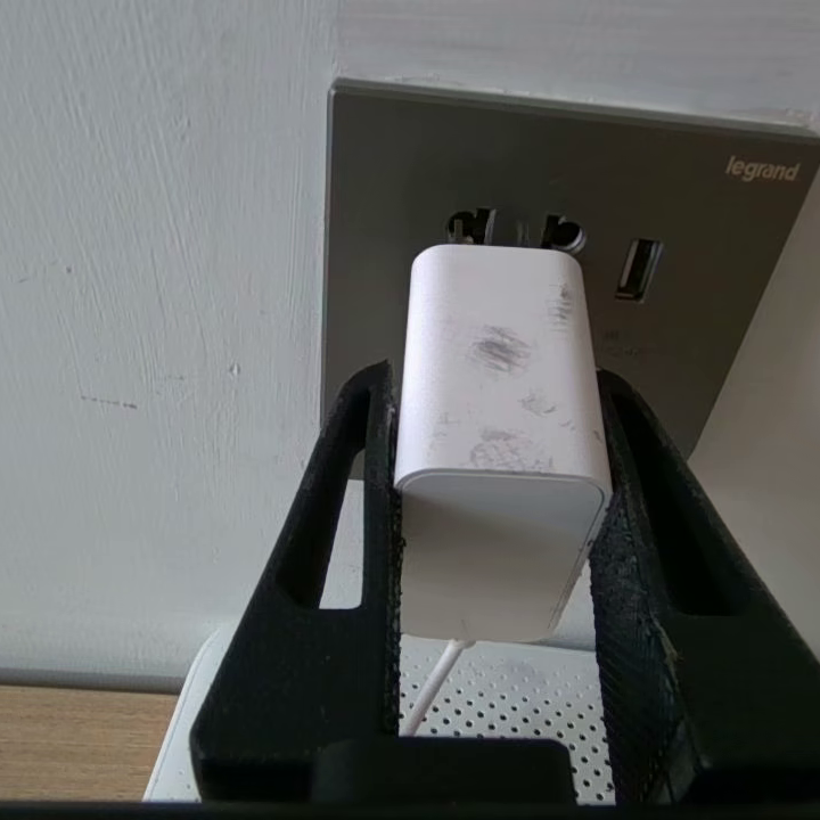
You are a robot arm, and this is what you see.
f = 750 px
**If my eyes are on the dark grey wall socket and I'm where the camera is, should I glance right or left to spot the white adapter?
A) right
B) left**
B) left

**Suppose the image is rotated so its right edge becomes the top edge. Would the white adapter be below or above the dark grey wall socket?
A) above
B) below**
B) below

**Working up from the photo's lower edge, would the white adapter be met later than the dark grey wall socket?
A) no
B) yes**
A) no

**Pushing a blind up over this picture from the bottom, which disappears first: the white adapter or the dark grey wall socket?
A) the white adapter
B) the dark grey wall socket**
A) the white adapter

